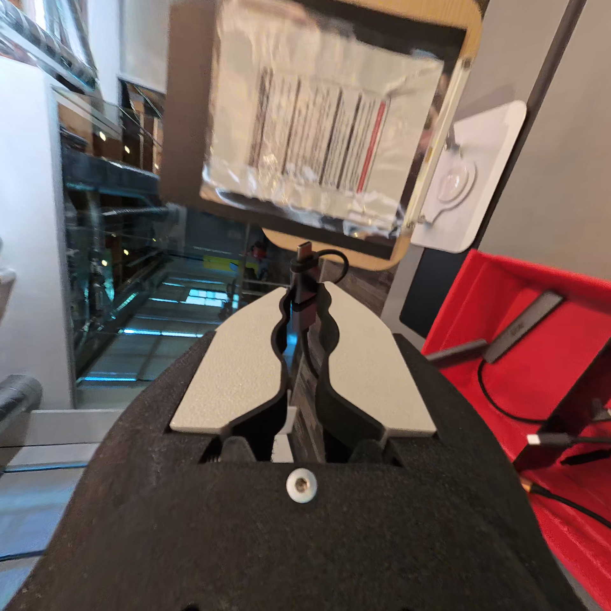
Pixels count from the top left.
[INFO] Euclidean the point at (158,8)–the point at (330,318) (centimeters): 445
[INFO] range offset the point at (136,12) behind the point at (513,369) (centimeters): 237
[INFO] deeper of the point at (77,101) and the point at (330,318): point at (77,101)
